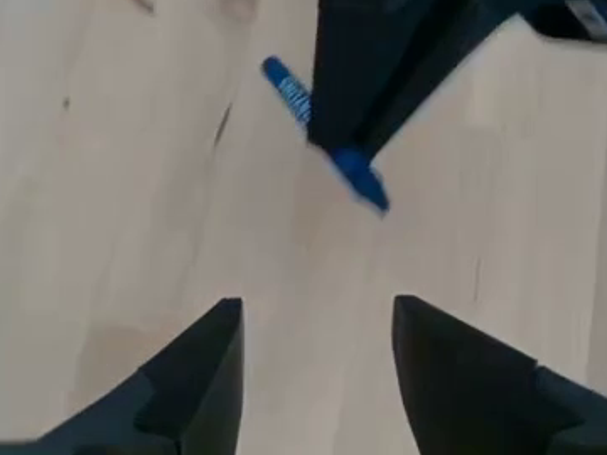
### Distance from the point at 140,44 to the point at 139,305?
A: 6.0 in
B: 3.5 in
A

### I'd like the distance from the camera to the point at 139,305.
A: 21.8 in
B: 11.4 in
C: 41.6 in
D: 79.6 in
B

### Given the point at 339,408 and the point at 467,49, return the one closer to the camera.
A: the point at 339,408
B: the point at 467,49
B

